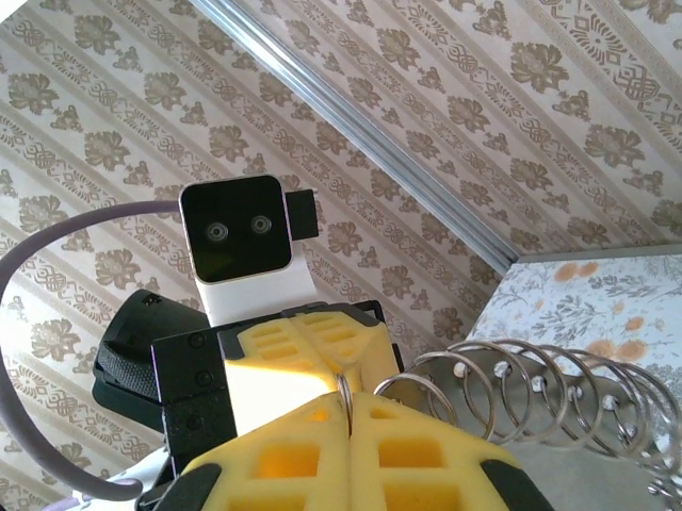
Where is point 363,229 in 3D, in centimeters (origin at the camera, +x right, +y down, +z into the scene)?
(3.8, -4.9, 80.1)

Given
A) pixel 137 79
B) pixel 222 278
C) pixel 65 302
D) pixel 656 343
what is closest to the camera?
pixel 222 278

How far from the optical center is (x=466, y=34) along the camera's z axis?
492 mm

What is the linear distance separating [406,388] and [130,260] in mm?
673

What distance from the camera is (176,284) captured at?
703mm

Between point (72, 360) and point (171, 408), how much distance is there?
2.051 ft

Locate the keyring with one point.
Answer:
[522, 389]

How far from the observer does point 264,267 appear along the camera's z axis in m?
0.179

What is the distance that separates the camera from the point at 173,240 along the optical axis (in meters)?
0.705

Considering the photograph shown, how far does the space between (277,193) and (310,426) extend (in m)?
0.120

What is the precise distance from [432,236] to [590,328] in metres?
0.354

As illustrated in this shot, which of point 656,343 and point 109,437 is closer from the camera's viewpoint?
point 656,343

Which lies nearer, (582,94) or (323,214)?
(582,94)

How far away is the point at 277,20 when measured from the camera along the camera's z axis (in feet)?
2.264

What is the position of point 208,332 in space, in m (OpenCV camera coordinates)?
(-0.054, 0.031, 0.166)

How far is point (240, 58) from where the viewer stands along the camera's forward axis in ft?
2.462

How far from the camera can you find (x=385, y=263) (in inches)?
31.87

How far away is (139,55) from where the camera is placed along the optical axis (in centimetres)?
70.2
